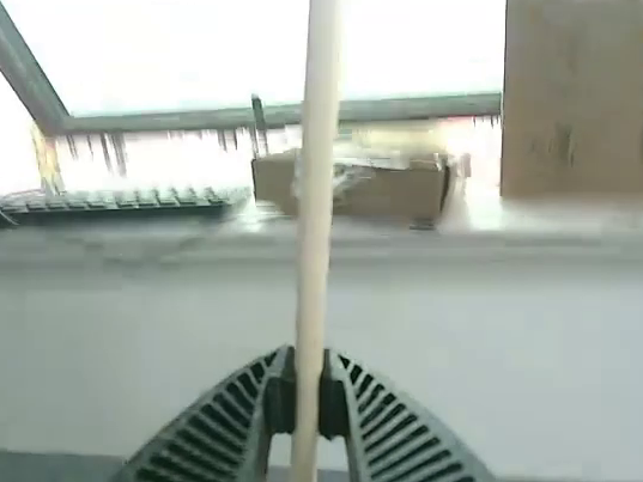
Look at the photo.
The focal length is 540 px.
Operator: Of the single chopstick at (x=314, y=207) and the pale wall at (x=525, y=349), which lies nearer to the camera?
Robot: Closer: the single chopstick
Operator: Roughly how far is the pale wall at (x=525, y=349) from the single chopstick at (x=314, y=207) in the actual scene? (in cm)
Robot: I get 46.4 cm.
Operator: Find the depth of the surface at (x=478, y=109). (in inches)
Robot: Its depth is about 25.9 in.
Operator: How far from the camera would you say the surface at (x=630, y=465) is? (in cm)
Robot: Approximately 51.9 cm.
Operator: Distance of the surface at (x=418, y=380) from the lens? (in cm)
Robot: Its depth is about 54.8 cm.
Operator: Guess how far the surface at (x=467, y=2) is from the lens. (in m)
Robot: The camera is 0.641 m from the surface at (x=467, y=2).
